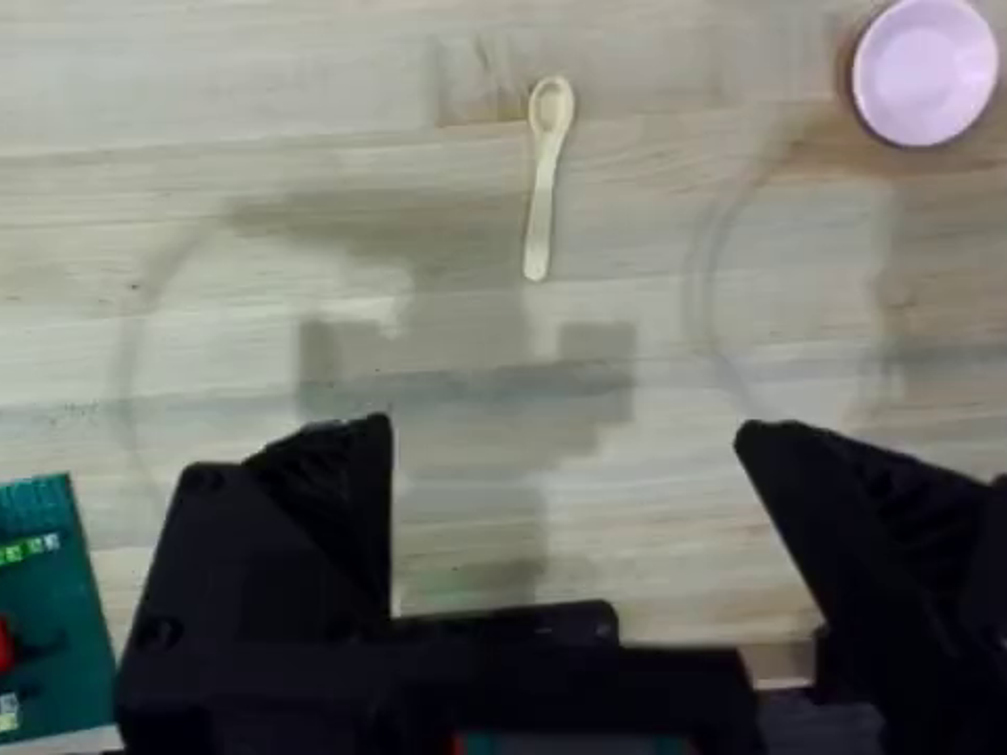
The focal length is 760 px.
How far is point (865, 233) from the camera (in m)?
0.440
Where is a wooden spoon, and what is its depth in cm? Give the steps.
Position in the image: (544, 177)
Edges: (546, 278), (552, 77)
Size in pixels = √((552 − 546)² + (278 − 77)²) = 201 px
True size ≈ 11.0 cm
Depth = focal length × true size / size in pixels = 760 × 11.0 / 201 = 41.6 cm
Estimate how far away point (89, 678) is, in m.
0.466
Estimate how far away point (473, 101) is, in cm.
42.1
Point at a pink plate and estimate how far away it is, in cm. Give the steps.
Position in the image: (926, 72)
Edges: (850, 74), (997, 74)
Size in pixels = 997 − 850 = 147 px
True size ≈ 8.0 cm
Depth = focal length × true size / size in pixels = 760 × 8.0 / 147 = 41.4 cm
